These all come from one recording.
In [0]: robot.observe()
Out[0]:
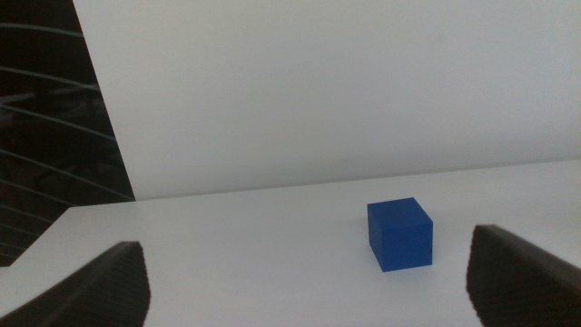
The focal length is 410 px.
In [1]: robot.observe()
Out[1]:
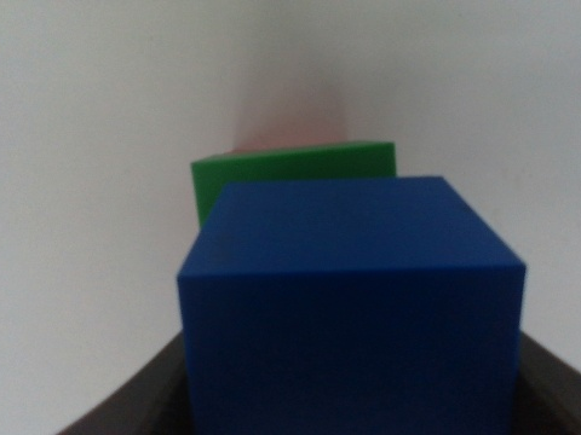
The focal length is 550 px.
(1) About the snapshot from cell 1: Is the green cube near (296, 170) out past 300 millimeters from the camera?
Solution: no
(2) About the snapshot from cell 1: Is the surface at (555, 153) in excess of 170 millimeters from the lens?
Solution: yes
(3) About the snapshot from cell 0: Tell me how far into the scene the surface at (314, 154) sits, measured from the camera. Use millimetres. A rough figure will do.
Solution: 610 millimeters
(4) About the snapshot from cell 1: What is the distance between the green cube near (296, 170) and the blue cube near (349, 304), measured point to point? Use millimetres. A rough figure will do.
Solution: 66 millimeters
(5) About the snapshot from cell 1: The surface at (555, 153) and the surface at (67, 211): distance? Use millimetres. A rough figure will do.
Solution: 207 millimeters
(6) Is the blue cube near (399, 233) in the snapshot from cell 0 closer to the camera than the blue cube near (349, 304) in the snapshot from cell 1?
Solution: no
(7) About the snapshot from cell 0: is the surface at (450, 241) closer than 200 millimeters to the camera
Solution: no
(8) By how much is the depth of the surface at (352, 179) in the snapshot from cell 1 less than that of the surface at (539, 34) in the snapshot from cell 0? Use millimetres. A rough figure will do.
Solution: 411 millimeters
